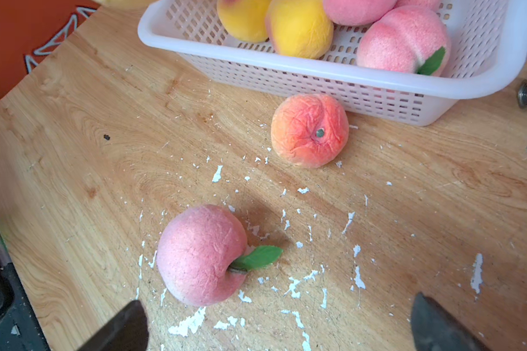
In the picture, if the leaf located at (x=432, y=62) slid a little to the left, would the sideways gap between the leaf and the blushed peach located at (x=309, y=123) widen? Answer: No.
To switch this shot from landscape to portrait, suppose you rotate it a quarter turn to the right, clockwise. Would the blushed peach located at (x=309, y=123) then sit above or below the leaf? Answer: Above.
In top-left-origin pixel coordinates, would checking whether the y of the pink peach located at (x=404, y=39) exceeds the y of the blushed peach located at (x=309, y=123) return true? Answer: No.
